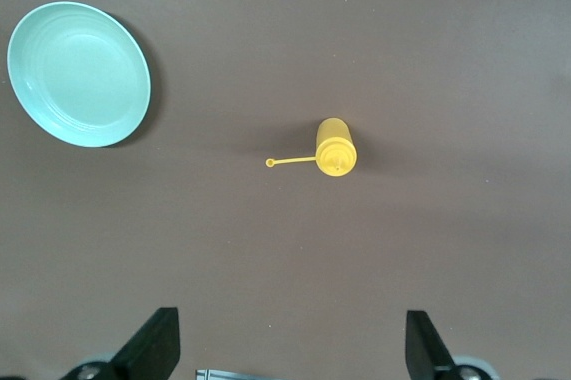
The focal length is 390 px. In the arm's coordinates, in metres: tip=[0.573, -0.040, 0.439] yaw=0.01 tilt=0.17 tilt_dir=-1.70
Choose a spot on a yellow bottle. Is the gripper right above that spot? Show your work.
Yellow bottle: pixel (335, 156)
Going straight down, the gripper lands at: (315, 155)
Error right in the image ~ 0.023 m
Error up in the image ~ 0.002 m
Image right, in the arm's axes = (cos(yaw), sin(yaw)) = (cos(0.01), sin(0.01)) = (1.000, 0.010)
Image up, in the arm's axes = (-sin(yaw), cos(yaw)) = (-0.010, 1.000)
Move = error right * image right + error up * image up = 0.023 * (1.000, 0.010) + 0.002 * (-0.010, 1.000) = (0.023, 0.002) m
Goal = tip + move = (0.573, -0.040) + (0.023, 0.002) = (0.596, -0.038) m
Distance to move = sqrt(0.023**2 + 0.002**2) = 0.023 m
Lined up (within 0.02 m)? 0.023 >= 0.02, so no
